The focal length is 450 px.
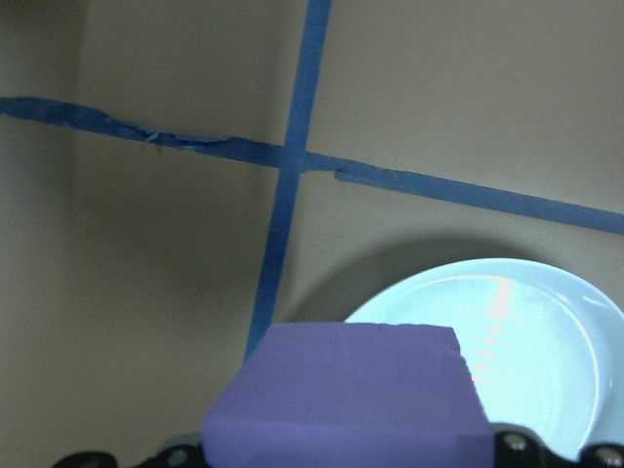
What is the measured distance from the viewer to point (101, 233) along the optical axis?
206mm

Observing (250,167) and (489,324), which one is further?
(489,324)

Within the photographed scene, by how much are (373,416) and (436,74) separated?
155 millimetres

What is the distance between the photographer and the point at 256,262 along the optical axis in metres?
0.215

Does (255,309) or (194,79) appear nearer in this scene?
(194,79)

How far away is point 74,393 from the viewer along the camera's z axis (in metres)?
0.222

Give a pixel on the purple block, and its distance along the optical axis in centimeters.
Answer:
[350, 400], 11.3 centimeters

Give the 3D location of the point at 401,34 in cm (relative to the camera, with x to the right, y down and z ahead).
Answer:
(3.7, -8.7, 19.8)

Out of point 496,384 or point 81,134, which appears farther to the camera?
point 496,384

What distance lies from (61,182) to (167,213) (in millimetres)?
47

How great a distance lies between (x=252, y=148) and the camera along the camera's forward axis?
0.202 m

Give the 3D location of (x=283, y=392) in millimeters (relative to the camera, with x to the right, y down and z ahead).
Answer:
(-9, 42, 118)

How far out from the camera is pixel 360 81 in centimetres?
20.1

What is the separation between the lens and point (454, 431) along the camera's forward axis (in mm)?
101

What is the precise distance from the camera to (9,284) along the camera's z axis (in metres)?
0.207

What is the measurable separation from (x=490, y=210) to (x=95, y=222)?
18.6 centimetres

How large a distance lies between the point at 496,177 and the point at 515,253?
40 millimetres

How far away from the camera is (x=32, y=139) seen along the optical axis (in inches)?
7.65

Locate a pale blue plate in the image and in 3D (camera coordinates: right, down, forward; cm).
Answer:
(506, 331), at (9.7, 5.1, 23.0)
